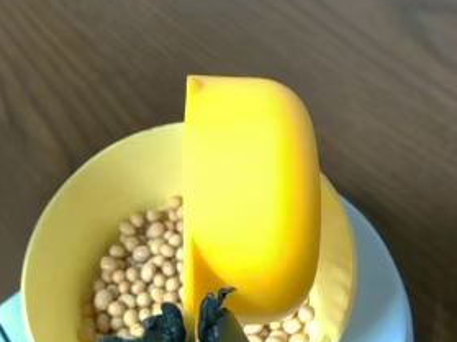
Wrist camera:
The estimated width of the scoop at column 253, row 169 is 1.1 in.
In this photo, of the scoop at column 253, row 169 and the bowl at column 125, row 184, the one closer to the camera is the scoop.
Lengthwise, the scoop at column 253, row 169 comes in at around 2.2 in.
